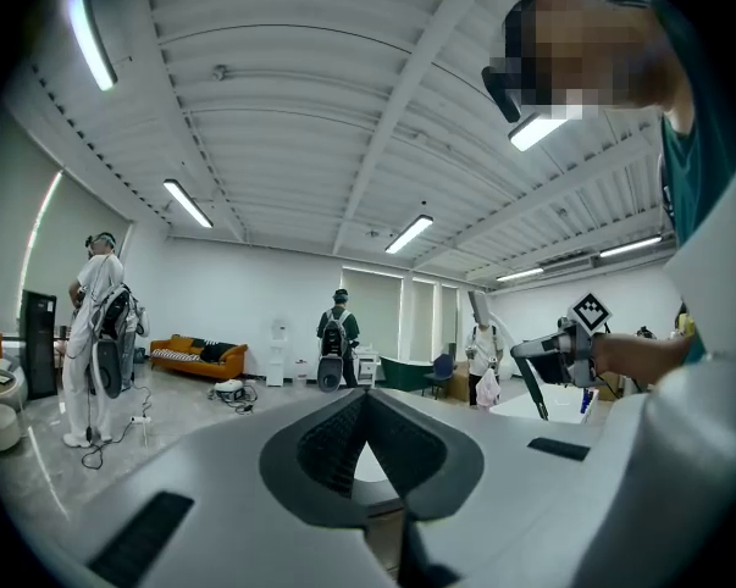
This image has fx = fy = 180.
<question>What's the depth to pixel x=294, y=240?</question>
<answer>Relative to the camera, pixel x=294, y=240 sits at a depth of 3.48 m.</answer>
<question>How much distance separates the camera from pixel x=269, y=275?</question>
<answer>The distance between the lens and pixel x=269, y=275 is 3.44 m.</answer>
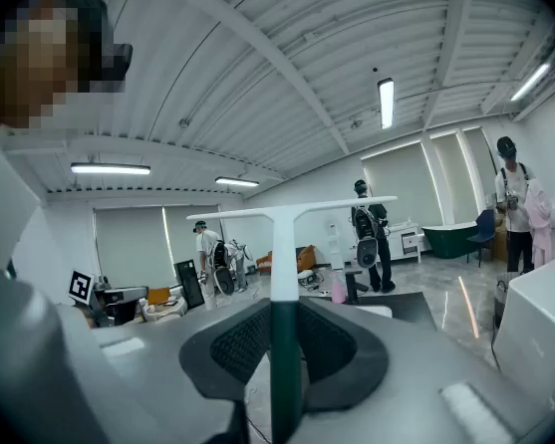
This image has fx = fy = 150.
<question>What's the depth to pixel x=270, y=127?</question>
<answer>Relative to the camera, pixel x=270, y=127 sits at a depth of 2.15 m.</answer>
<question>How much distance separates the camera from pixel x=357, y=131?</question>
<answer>The distance between the lens and pixel x=357, y=131 is 2.54 m.</answer>
